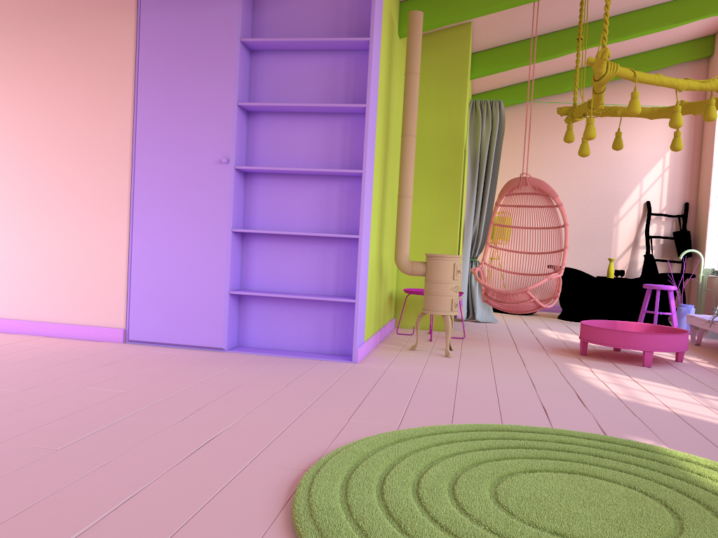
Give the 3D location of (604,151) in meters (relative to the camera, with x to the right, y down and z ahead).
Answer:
(3.67, -1.87, 9.31)

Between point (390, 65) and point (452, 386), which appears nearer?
point (452, 386)

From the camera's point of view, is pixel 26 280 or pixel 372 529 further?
pixel 26 280

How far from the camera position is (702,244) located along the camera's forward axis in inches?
346

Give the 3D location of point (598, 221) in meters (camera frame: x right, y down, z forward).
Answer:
(3.60, -0.82, 9.36)

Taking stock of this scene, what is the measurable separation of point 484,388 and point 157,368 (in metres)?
2.10

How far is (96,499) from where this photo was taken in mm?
2007

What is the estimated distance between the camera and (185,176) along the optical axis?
4.70m

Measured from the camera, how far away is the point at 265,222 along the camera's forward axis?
16.0ft

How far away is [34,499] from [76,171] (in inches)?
137

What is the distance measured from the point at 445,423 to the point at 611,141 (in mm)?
7546

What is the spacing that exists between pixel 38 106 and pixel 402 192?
2.99 metres

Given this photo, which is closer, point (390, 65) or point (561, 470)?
point (561, 470)

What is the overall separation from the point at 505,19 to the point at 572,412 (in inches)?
185

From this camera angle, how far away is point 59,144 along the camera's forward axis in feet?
16.1

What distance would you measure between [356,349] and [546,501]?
102 inches

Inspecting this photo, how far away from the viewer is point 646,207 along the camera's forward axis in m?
9.23

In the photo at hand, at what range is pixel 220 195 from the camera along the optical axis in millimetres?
4657

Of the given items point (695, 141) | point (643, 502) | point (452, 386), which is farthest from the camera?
point (695, 141)

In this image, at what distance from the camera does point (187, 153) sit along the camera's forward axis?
4691mm

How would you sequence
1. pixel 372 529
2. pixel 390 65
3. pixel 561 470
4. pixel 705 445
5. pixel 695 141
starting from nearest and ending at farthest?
1. pixel 372 529
2. pixel 561 470
3. pixel 705 445
4. pixel 390 65
5. pixel 695 141

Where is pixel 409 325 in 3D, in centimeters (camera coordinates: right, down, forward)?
(54, 53, 666)

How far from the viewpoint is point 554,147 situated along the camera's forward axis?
9.44 meters
